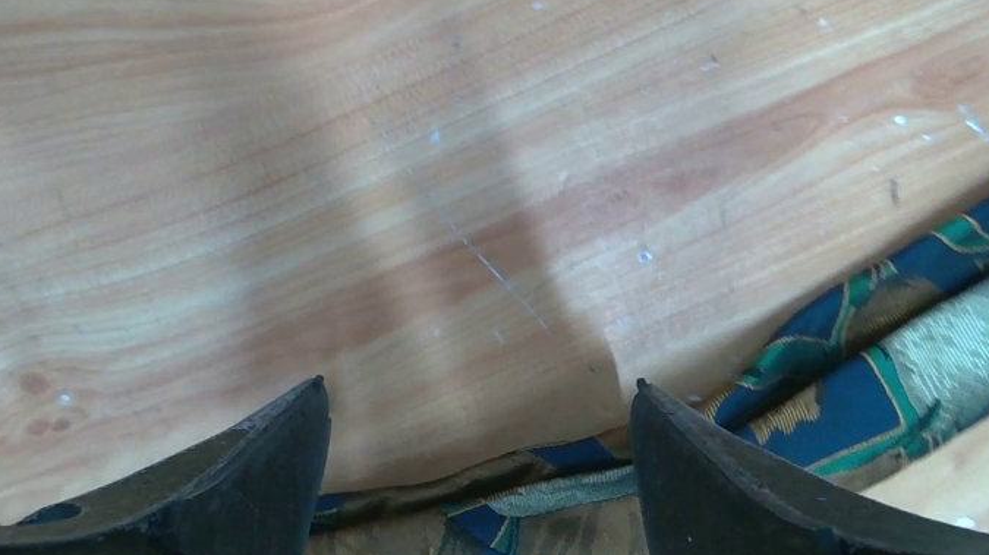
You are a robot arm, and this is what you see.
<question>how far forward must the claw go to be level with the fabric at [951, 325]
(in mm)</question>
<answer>15 millimeters</answer>
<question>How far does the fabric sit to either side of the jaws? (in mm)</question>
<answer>right by 115 millimeters</answer>
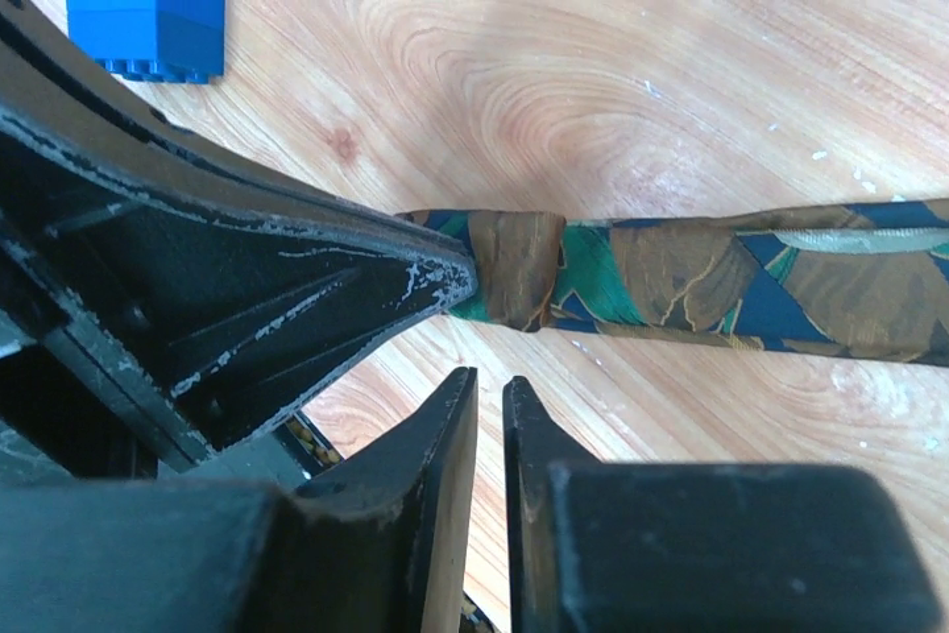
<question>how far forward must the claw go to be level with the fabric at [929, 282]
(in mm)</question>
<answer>14 millimeters</answer>
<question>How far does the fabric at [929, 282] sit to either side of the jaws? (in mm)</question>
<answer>right by 110 millimeters</answer>
